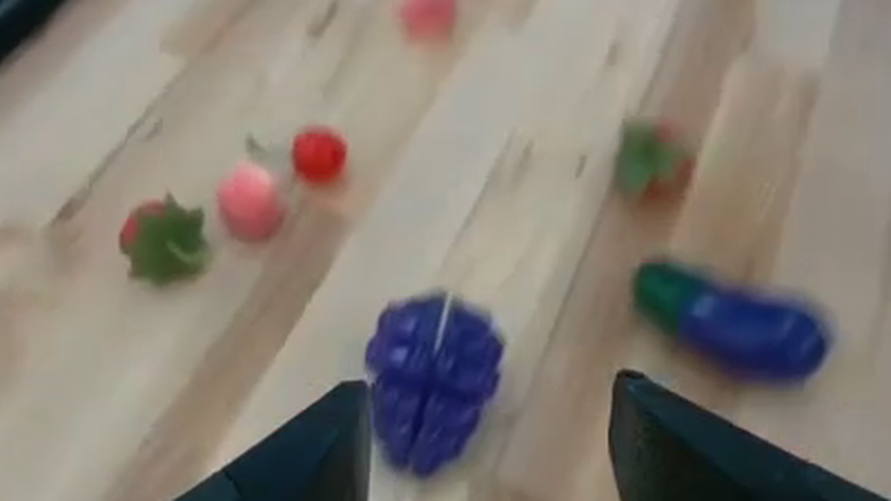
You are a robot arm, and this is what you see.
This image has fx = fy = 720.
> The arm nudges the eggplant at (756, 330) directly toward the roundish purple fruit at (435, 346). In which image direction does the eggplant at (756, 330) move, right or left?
left
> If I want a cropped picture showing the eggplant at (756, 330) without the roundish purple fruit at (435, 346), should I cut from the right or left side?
left
